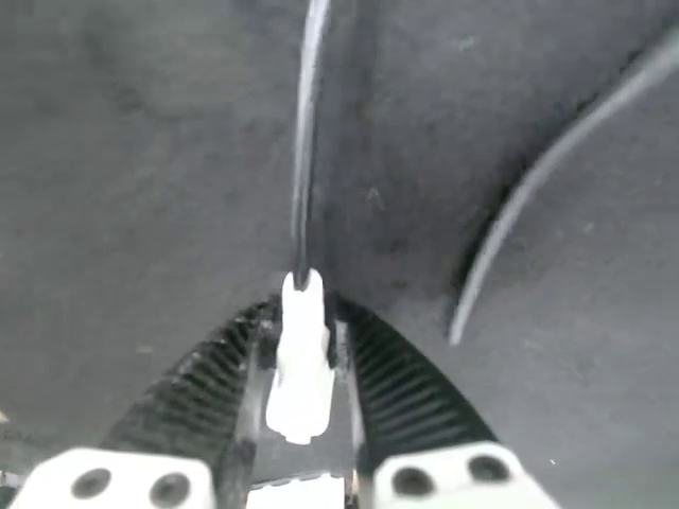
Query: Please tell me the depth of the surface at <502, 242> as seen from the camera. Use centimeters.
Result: 11.4 centimeters
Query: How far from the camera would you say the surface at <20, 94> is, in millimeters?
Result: 89 millimeters
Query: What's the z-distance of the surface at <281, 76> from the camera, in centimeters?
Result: 8.6 centimeters
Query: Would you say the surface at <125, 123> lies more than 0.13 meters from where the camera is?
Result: No
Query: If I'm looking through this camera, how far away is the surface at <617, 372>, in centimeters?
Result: 15.3 centimeters
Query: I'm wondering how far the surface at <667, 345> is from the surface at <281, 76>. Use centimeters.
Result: 13.6 centimeters
